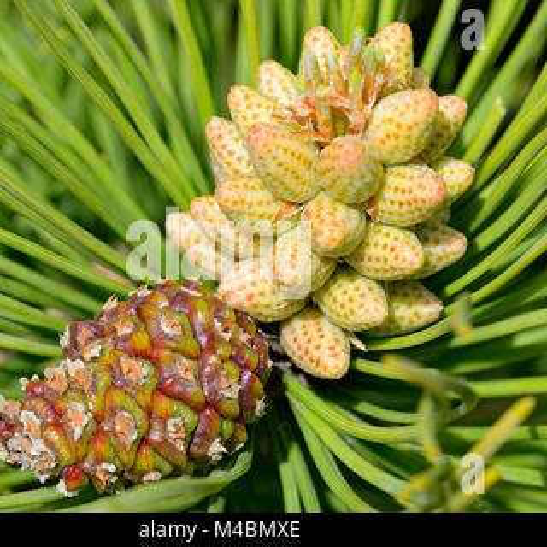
Measured across, the reddish purple pine cone located at (142,392) comes to 0.019 metres.
In this image, the depth of the reddish purple pine cone located at (142,392) is roughly 0.119 metres.
